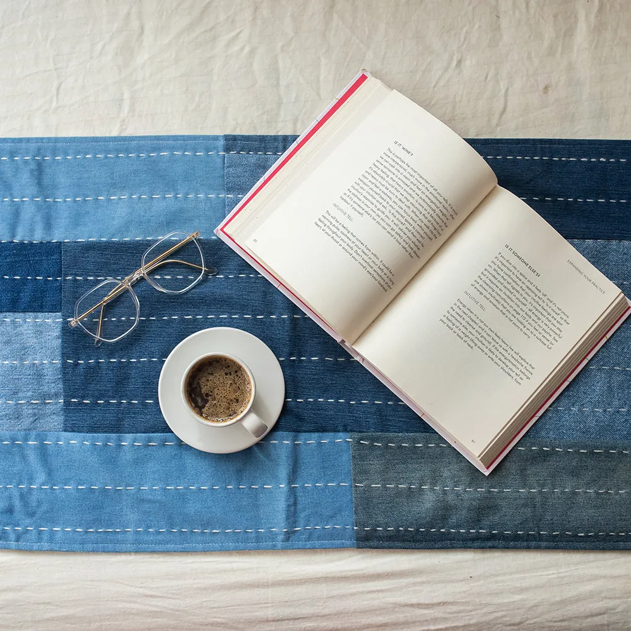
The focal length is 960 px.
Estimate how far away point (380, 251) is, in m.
0.866
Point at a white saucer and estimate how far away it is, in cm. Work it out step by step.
Pixel: (241, 352)
Opposite edges: (174, 433), (266, 346)
Size in pixels = √((266 − 174)² + (433 − 346)²) = 127 px
Real size ≈ 11.7 cm
Distance = focal length × real size ÷ size in pixels = 960 × 11.7 ÷ 127 = 88.4 cm
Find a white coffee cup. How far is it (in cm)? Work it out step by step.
Pixel: (242, 415)
Opposite edges: (188, 365), (263, 433)
Size in pixels = √((263 − 188)² + (433 − 365)²) = 101 px
Real size ≈ 8.9 cm
Distance = focal length × real size ÷ size in pixels = 960 × 8.9 ÷ 101 = 84.6 cm
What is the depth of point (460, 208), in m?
0.875
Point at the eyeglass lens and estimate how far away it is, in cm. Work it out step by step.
Pixel: (110, 312)
Opposite edges: (82, 328), (135, 295)
Size in pixels = √((135 − 82)² + (328 − 295)²) = 62 px
Real size ≈ 5.8 cm
Distance = focal length × real size ÷ size in pixels = 960 × 5.8 ÷ 62 = 89.8 cm
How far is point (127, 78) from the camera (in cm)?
92.0
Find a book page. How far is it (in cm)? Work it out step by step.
Pixel: (488, 319)
Opposite edges: (414, 401), (560, 236)
Size in pixels = √((560 − 414)² + (401 − 236)²) = 220 px
Real size ≈ 20.2 cm
Distance = focal length × real size ÷ size in pixels = 960 × 20.2 ÷ 220 = 88.1 cm
